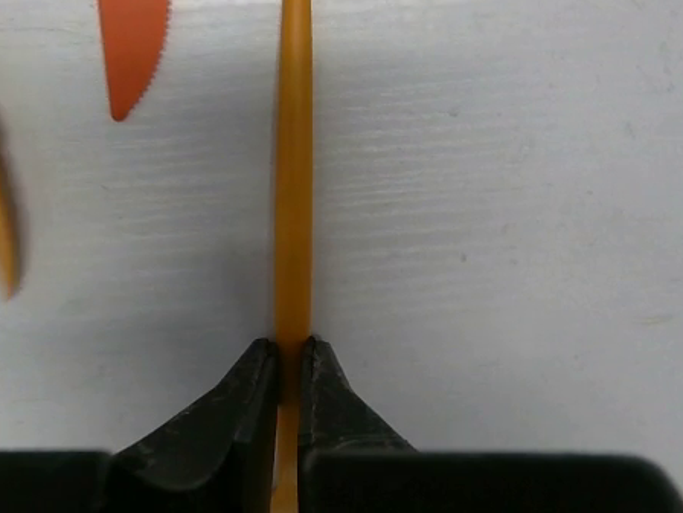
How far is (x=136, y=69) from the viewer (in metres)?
0.12

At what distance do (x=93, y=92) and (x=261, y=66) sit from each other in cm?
3.5

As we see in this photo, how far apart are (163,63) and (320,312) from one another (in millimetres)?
66

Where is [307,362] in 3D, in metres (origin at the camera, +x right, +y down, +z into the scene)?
(-0.007, 0.022, 0.124)

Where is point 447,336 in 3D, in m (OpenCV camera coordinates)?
(0.027, 0.021, 0.154)

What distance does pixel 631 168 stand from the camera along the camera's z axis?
0.14 m

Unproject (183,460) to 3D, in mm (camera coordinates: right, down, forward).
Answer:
(-20, 25, 73)

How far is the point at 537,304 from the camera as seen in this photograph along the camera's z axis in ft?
0.51

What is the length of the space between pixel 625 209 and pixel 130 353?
0.413 feet

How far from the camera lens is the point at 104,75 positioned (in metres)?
0.12

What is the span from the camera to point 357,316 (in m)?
0.15

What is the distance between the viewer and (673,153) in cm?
14.5

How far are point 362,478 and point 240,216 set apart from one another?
0.354 feet

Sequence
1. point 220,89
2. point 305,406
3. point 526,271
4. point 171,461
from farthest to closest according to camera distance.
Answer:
point 526,271
point 220,89
point 305,406
point 171,461

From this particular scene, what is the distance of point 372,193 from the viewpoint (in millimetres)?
138

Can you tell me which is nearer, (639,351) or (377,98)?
(377,98)

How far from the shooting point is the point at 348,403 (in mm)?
99

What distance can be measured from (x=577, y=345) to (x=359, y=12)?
0.330ft

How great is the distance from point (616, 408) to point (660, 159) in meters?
0.07

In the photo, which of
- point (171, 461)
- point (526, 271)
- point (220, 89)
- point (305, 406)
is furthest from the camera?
point (526, 271)

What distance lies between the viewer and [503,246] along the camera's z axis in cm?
14.7

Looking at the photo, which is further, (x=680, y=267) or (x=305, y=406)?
(x=680, y=267)
